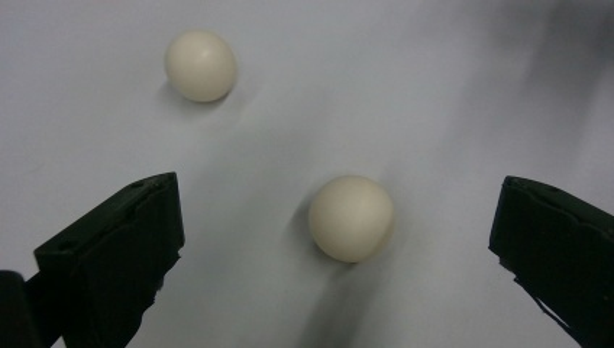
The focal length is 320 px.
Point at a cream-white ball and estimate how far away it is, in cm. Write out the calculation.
Location: (352, 206)
Edge pixels: (351, 176), (351, 261)
Size in pixels = 261 - 176 = 85 px
Actual size ≈ 3.7 cm
Depth = focal length * actual size / size in pixels = 320 * 3.7 / 85 = 13.9 cm
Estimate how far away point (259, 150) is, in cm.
18.5
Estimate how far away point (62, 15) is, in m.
0.229
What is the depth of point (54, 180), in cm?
17.7
